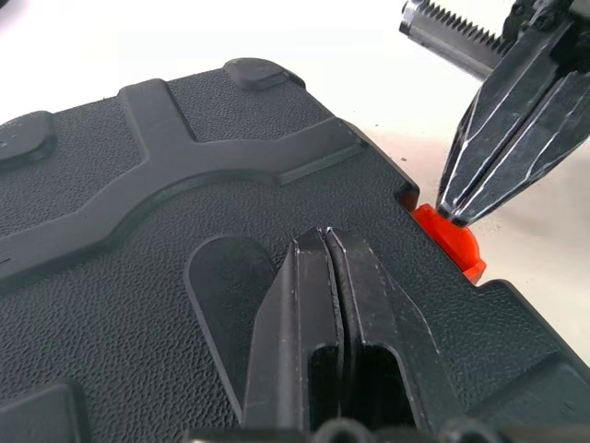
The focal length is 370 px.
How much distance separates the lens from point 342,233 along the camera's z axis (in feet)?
0.296

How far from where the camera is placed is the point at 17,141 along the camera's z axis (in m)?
0.141

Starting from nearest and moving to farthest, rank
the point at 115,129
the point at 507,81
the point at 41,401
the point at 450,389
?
1. the point at 450,389
2. the point at 41,401
3. the point at 507,81
4. the point at 115,129

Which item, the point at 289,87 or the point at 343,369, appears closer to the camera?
the point at 343,369

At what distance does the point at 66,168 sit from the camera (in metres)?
0.127

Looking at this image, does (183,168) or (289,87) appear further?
(289,87)

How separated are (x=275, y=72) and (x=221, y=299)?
11.5 cm

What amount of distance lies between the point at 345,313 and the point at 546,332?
0.224 ft

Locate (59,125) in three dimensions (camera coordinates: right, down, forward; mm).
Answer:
(-91, -38, 140)

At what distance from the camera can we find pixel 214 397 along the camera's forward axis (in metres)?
0.084

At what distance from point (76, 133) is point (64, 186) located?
2.8cm

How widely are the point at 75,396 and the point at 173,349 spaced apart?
2.3 cm

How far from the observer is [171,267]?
102 mm

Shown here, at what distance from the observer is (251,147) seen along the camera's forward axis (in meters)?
0.130

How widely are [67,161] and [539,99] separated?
153 millimetres

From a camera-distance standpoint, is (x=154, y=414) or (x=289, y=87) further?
(x=289, y=87)

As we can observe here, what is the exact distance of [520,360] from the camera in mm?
92

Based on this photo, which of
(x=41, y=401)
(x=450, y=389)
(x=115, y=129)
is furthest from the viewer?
(x=115, y=129)

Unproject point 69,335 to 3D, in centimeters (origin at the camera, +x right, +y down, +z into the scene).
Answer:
(-5.6, 2.8, 9.1)

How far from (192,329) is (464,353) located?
7.0 cm

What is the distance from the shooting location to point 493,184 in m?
0.096

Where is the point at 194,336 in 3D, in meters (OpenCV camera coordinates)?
(-0.025, 0.028, 0.091)

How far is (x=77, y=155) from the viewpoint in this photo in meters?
0.130
